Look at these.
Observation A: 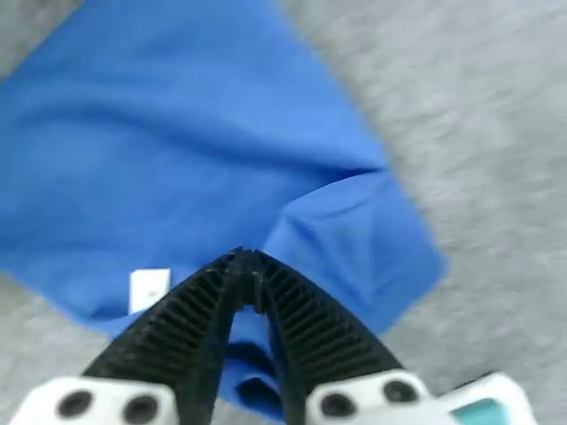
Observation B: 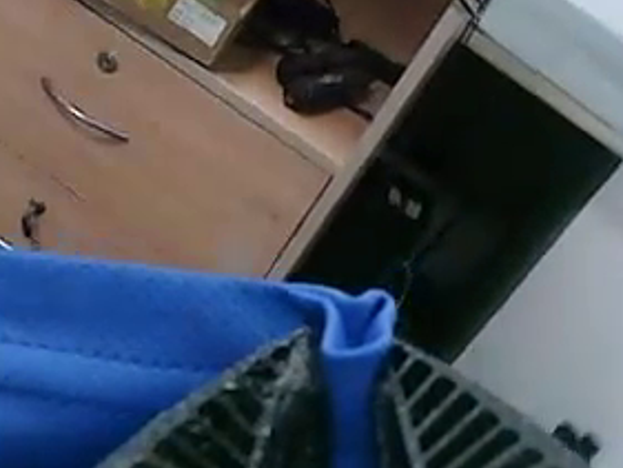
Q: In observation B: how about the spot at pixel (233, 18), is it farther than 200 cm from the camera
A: Nope
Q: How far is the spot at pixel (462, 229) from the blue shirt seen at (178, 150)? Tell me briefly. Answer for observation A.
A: Straight line: 13.8 cm.
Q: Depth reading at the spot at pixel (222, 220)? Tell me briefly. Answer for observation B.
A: 97.0 cm or so.
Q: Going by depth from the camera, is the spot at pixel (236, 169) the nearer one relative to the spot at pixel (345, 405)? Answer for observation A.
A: Nope
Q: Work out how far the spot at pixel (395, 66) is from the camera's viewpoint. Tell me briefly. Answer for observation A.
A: Somewhere near 16.9 cm.
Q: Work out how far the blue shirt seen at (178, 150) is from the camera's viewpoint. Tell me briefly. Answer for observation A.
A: About 16.8 cm from the camera.
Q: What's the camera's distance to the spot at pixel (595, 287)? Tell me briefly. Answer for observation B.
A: 137.4 cm, roughly.
